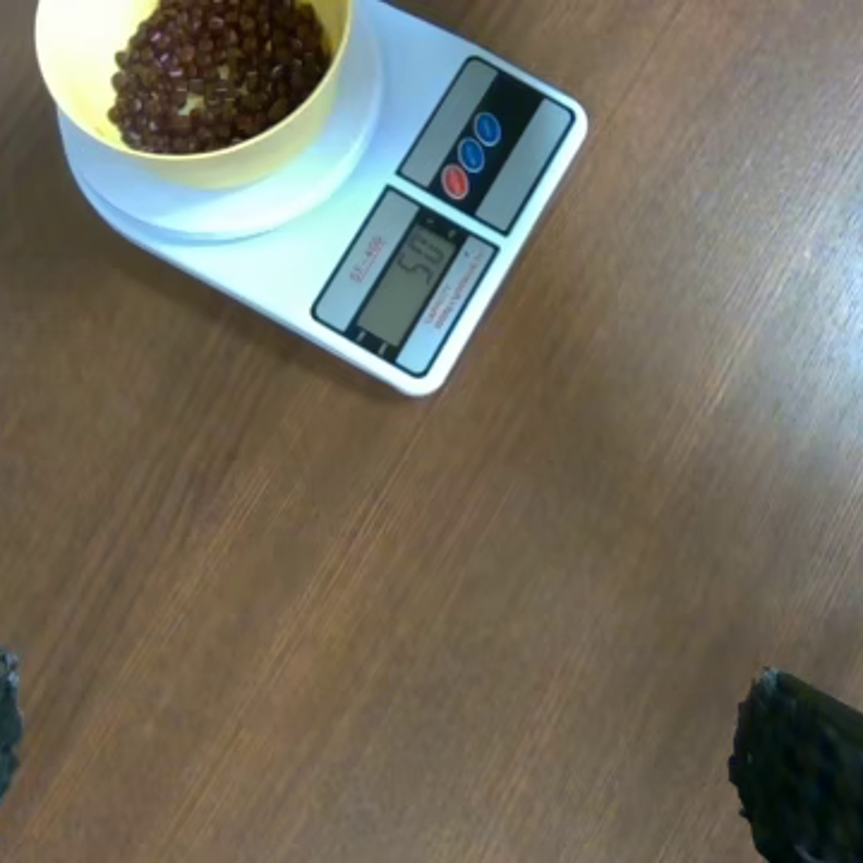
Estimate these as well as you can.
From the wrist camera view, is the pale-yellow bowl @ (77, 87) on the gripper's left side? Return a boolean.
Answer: true
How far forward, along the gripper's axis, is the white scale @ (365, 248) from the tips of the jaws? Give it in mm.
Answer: 261 mm along the approach axis.
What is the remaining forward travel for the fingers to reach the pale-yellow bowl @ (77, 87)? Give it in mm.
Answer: Something like 259 mm.
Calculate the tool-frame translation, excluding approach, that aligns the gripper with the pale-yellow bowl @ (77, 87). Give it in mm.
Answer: You'd move 121 mm left and 60 mm up.
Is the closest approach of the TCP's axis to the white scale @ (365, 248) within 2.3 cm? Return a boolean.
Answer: true
